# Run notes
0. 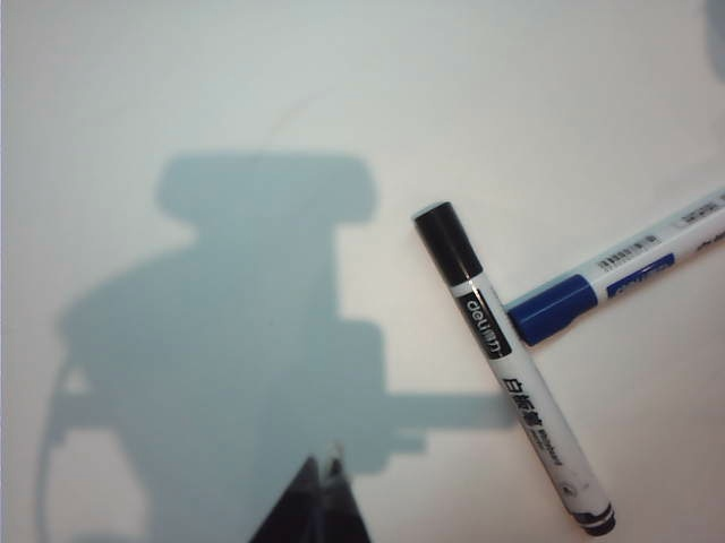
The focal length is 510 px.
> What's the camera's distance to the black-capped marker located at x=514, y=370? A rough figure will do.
195 mm
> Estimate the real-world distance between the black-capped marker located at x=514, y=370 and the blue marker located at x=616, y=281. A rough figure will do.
51 mm
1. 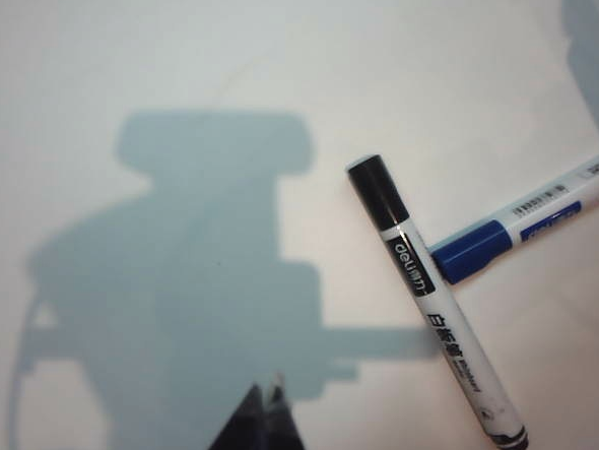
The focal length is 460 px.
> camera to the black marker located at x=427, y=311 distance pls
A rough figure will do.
198 mm
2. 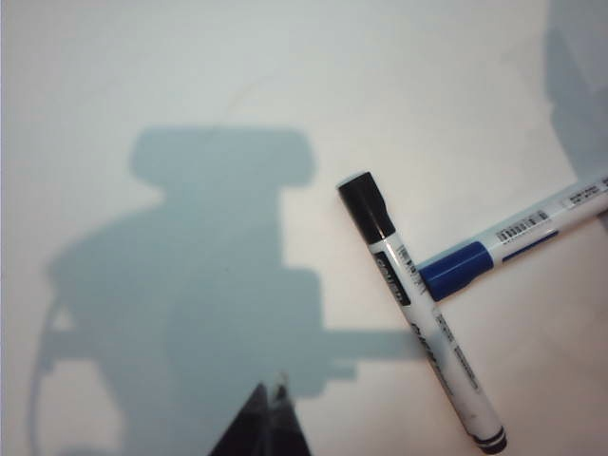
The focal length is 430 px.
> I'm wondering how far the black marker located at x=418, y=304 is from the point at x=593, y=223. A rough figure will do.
97 mm
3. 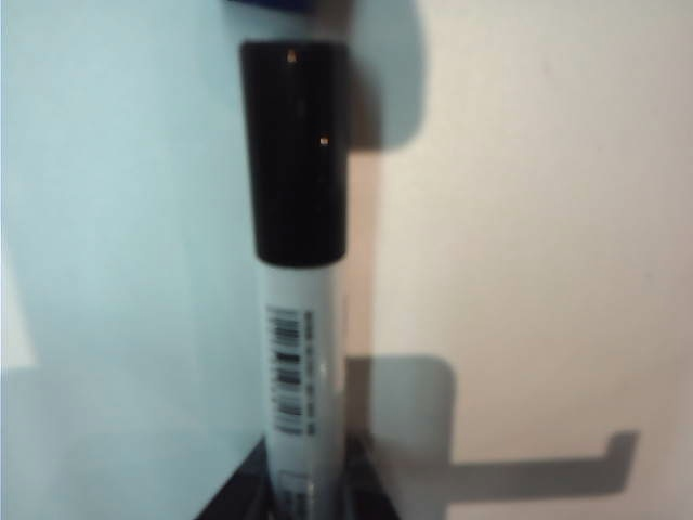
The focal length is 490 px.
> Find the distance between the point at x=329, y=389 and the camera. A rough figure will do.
79 mm
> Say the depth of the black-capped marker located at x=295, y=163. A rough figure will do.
64 mm
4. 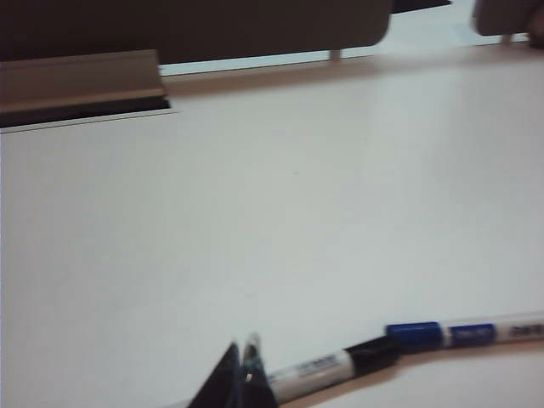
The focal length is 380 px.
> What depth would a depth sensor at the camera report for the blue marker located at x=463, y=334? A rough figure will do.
228 mm
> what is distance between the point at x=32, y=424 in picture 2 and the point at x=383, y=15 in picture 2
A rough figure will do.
269 mm
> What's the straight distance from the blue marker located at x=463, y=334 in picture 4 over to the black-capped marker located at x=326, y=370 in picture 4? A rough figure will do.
85 mm
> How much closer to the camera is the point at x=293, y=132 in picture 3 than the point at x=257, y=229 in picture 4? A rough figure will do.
263 mm
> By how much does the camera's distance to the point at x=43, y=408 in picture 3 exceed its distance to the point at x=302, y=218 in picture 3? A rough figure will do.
29 mm
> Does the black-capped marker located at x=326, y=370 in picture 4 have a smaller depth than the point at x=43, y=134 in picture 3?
no
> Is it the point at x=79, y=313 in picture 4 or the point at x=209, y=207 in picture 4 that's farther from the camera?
the point at x=209, y=207 in picture 4
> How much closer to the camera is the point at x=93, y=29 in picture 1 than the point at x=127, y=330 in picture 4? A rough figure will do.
34 mm
